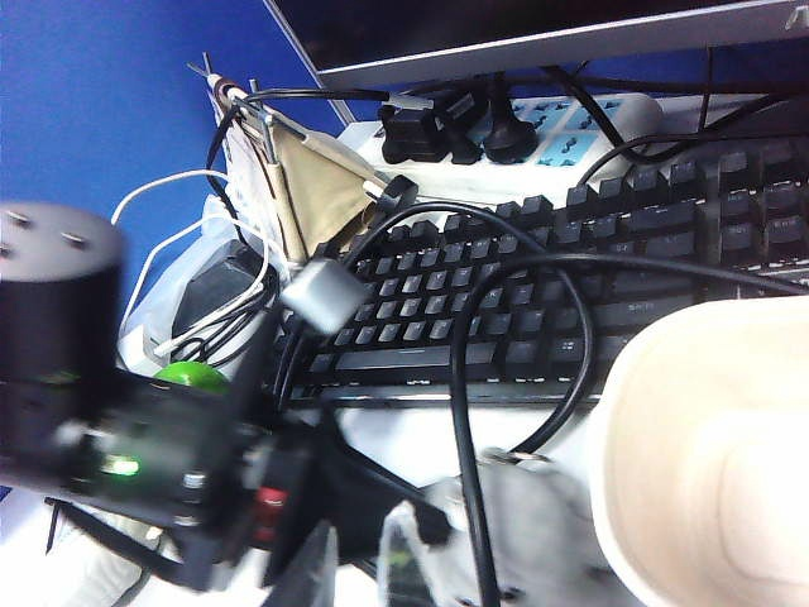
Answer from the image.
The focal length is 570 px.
how far is the black keyboard located at [740, 218] in front of gripper along the direction its pointing
(in millimetres) Digits only.
196
How far in front of the tool tip does the power strip located at [571, 139] sit along the tool axis, ignoring sideways offset in millimetres? Digits only.
350
left or right of the jaws: the black keyboard located at [740, 218]
right
left or right of the jaws: the power strip located at [571, 139]
right
